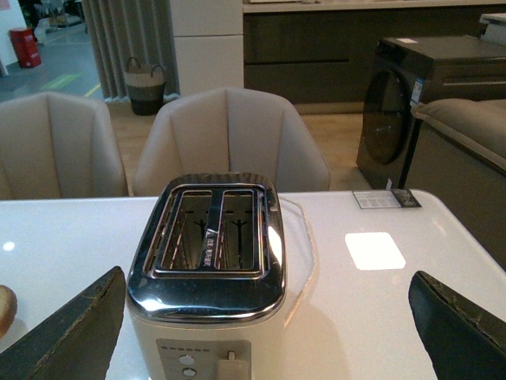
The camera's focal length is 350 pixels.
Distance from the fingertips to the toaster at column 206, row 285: 8.5 inches.
